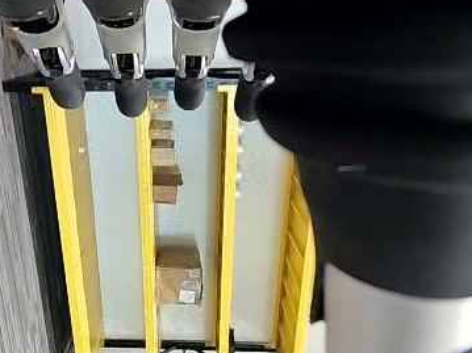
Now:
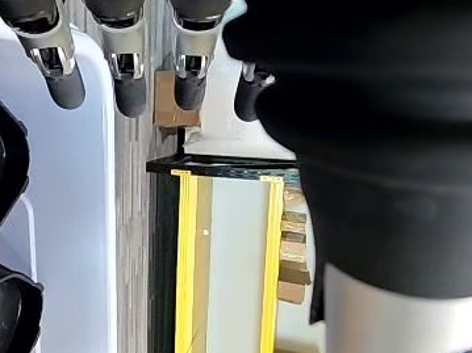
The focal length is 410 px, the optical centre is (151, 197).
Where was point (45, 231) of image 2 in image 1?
out of view
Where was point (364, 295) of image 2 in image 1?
on the gripper
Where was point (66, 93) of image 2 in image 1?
on the gripper
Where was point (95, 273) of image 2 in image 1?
out of view
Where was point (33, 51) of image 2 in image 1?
on the gripper
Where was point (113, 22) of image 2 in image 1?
on the gripper
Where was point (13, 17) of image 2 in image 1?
on the gripper
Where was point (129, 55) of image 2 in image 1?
on the gripper
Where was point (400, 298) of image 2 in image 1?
on the gripper
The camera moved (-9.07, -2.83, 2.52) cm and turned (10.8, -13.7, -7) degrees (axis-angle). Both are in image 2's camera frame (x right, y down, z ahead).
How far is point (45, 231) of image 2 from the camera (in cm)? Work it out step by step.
Match in image 1: out of view, so can't triangulate
Estimated depth ≈ 36.4 cm
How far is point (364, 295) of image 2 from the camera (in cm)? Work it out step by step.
Match in image 1: it moves with the camera, so can't triangulate
Estimated depth ≈ 6.7 cm
